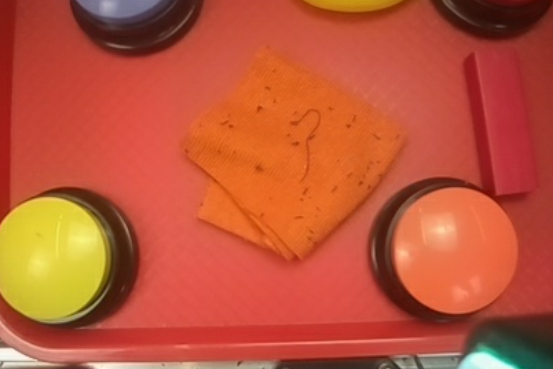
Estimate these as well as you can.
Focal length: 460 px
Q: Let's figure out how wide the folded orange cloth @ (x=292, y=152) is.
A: Looks like 118mm.
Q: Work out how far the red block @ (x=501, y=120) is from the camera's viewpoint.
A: Close to 284mm.
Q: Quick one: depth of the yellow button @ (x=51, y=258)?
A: Approximately 256mm.
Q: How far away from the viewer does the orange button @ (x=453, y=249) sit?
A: About 260mm.
